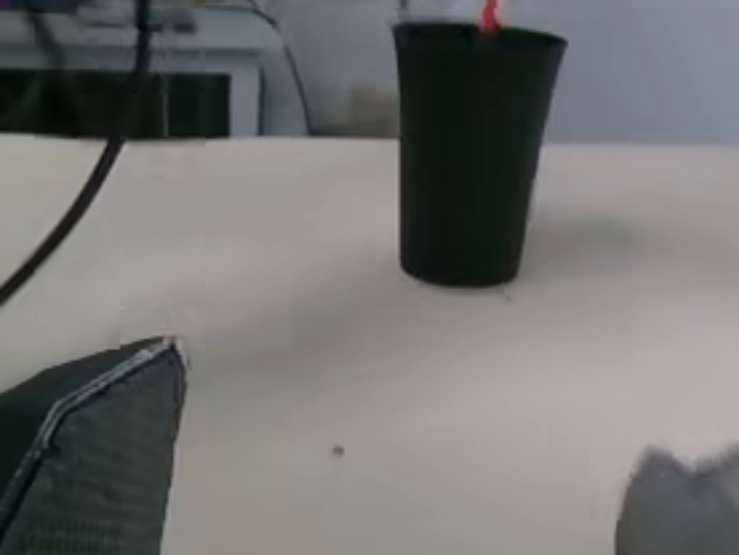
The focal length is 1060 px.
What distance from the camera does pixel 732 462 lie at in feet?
0.968

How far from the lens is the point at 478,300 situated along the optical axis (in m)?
0.474

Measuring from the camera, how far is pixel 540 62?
1.496ft

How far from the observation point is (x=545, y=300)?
1.567 ft

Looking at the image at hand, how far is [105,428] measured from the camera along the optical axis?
0.266 ft

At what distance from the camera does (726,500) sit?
256mm

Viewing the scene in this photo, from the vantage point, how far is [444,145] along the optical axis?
461 millimetres

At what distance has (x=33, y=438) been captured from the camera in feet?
0.237

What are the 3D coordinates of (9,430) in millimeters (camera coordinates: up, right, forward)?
(-11, -24, 73)

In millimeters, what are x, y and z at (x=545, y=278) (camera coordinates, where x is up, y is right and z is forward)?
(-1, 85, 504)

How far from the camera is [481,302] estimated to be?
474mm
